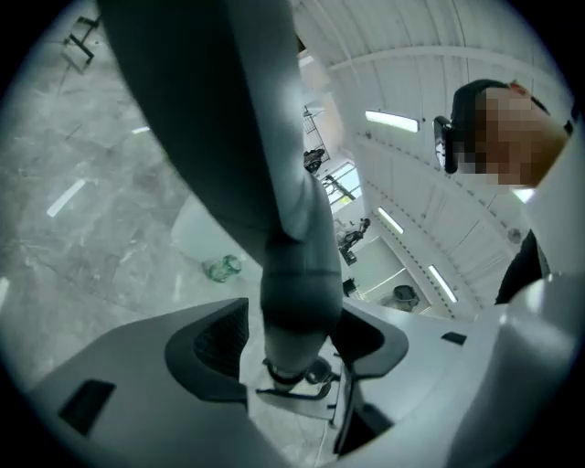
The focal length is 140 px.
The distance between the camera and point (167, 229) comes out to 51.5 cm.
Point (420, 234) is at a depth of 321.6 cm.
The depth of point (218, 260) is 61.6 cm.
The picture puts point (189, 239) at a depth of 52.4 cm.
